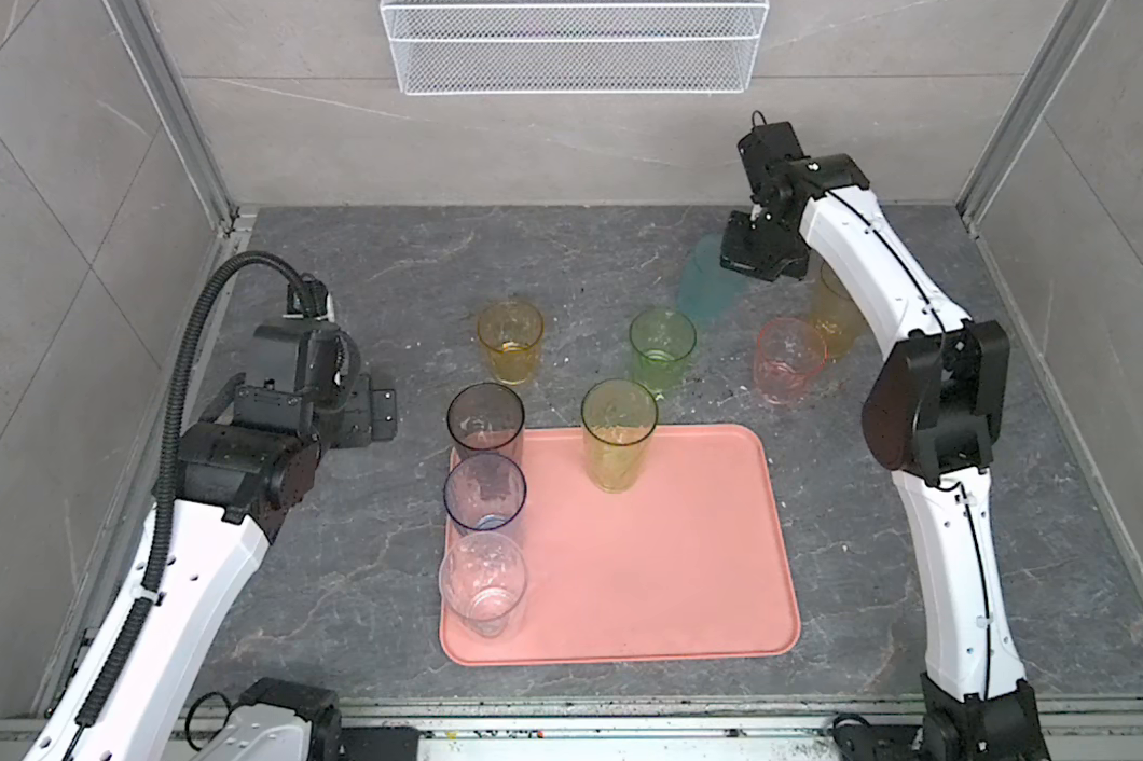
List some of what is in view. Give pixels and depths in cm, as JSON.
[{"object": "yellow short glass", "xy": [513, 354], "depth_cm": 97.2}, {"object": "green short glass", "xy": [659, 349], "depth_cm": 104.7}, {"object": "dark grey tall glass", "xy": [478, 412], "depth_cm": 84.3}, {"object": "pink short glass", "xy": [784, 361], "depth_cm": 104.1}, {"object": "white wire mesh basket", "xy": [607, 32], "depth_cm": 96.5}]
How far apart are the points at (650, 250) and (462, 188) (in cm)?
31.5
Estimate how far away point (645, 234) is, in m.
1.212
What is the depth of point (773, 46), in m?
1.059
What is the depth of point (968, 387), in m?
0.665
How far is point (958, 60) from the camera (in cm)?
107.6
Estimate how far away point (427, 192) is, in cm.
125.7
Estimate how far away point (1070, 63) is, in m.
1.049
